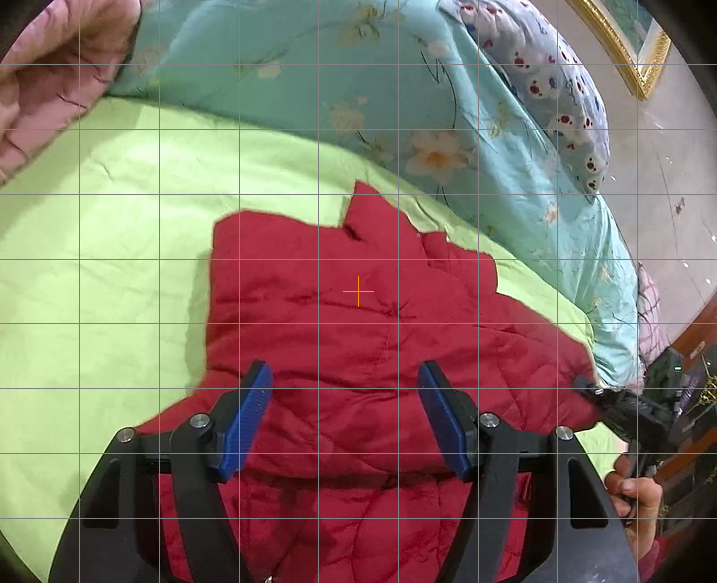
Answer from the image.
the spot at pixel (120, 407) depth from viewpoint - 5.2 inches
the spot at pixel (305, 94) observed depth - 12.3 inches
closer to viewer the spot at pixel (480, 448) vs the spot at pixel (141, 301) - The spot at pixel (480, 448)
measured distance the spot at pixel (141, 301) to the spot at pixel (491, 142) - 19.9 inches
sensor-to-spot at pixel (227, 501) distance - 4.3 inches
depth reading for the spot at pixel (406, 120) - 13.4 inches
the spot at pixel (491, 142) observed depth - 13.8 inches
